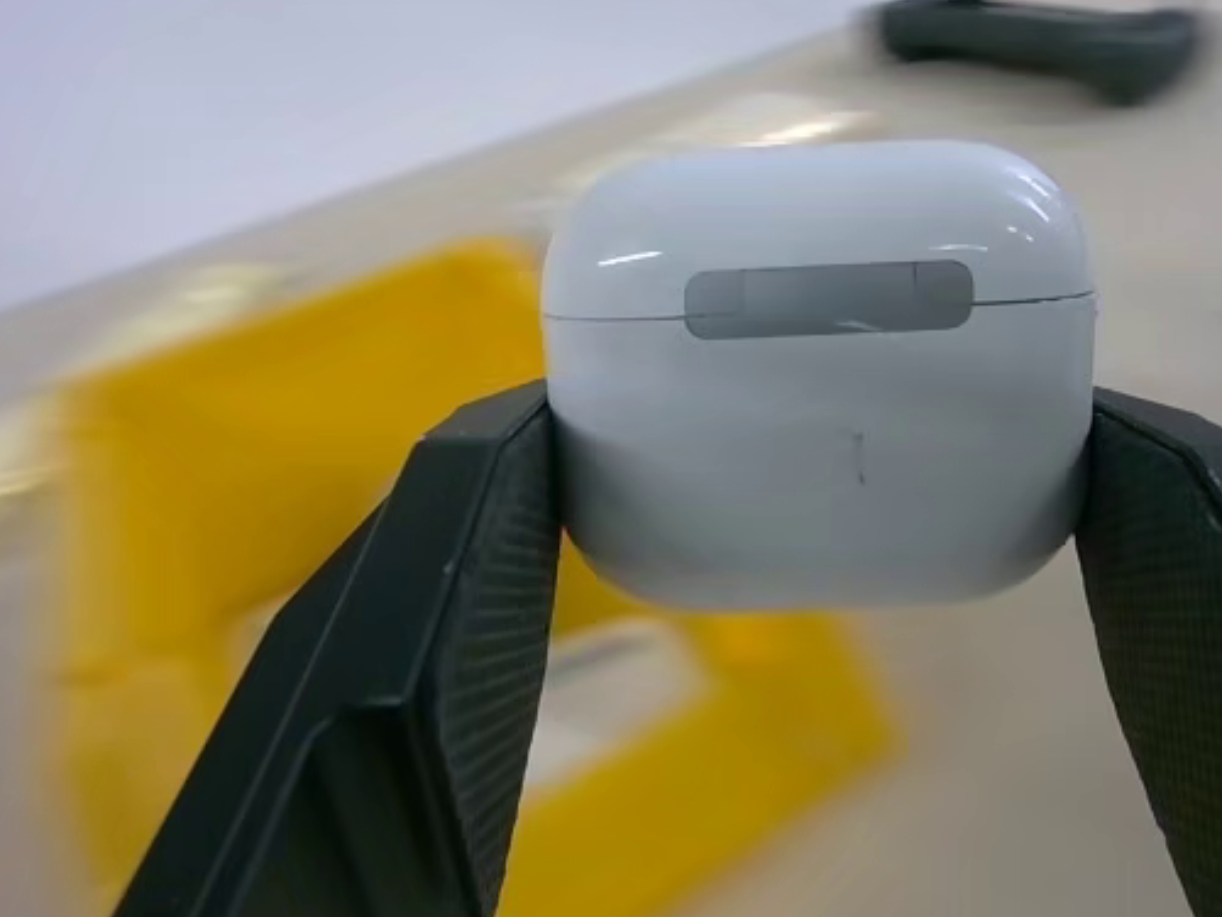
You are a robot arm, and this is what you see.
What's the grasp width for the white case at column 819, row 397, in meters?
About 0.05 meters.

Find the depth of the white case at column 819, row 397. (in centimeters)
9 centimeters.

